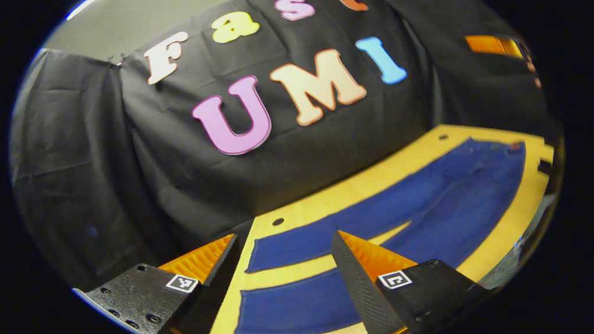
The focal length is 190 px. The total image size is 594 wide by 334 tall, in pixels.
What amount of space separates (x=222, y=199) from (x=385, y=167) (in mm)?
800

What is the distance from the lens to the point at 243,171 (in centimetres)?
81.5

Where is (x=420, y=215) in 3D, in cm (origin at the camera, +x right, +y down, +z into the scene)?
(32.8, 14.7, 40.1)

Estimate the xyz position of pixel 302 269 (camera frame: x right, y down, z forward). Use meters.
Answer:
(0.019, 0.305, 0.423)

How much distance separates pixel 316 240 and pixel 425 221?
0.316 meters

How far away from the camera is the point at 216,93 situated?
2.268ft

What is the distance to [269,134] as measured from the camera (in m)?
0.790

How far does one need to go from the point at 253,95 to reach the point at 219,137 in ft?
0.833

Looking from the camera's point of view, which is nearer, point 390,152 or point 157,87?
point 157,87

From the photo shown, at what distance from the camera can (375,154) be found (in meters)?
0.906

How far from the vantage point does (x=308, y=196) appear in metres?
0.910

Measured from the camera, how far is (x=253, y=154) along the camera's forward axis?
801 mm

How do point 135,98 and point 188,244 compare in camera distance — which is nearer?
point 135,98

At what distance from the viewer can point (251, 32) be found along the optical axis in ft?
2.097

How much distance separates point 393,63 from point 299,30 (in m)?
0.541

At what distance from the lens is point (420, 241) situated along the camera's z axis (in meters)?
0.322

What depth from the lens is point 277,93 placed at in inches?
29.54

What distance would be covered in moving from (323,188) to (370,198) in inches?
12.91

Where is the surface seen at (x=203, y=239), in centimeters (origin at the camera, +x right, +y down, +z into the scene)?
(-50.7, 46.4, 87.4)

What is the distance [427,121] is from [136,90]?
163.7cm
